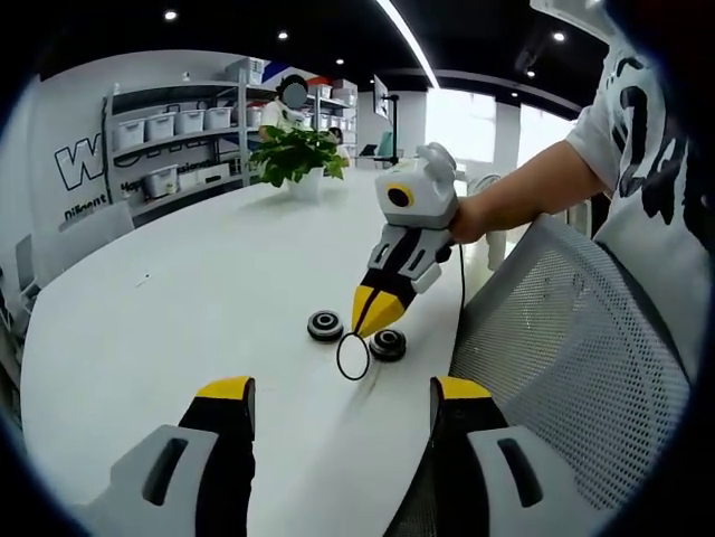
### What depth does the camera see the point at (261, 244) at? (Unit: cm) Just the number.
52.1

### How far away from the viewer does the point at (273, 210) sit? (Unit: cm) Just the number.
75.8

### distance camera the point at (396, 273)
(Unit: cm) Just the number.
22.7

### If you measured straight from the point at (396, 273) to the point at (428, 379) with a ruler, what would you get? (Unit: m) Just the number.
0.120

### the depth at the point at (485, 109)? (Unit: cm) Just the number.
366.2

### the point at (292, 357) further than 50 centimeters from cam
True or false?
false

